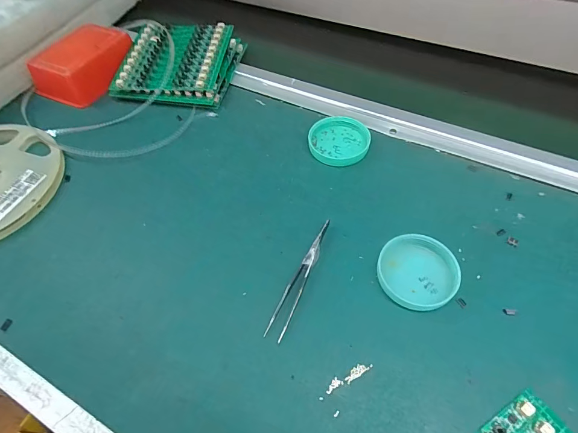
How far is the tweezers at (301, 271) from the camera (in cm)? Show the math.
Edges: (329, 220), (278, 344)
Actual span parallel to the image plane ≈ 11.4 cm
Span in pixels = √((329 - 278)² + (344 - 220)²) = 134 px
Focal length ≈ 350 px
Distance = focal length × actual span / span in pixels = 350 × 11.4 / 134 = 29.8 cm
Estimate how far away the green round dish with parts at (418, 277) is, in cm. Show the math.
Edges: (376, 271), (461, 271)
Actual span parallel to the image plane ≈ 7.2 cm
Span in pixels = 461 - 376 = 85 px
Distance = focal length × actual span / span in pixels = 350 × 7.2 / 85 = 29.6 cm
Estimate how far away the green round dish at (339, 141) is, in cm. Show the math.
Edges: (307, 140), (371, 140)
Actual span parallel to the image plane ≈ 7.2 cm
Span in pixels = 371 - 307 = 64 px
Distance = focal length × actual span / span in pixels = 350 × 7.2 / 64 = 39.4 cm
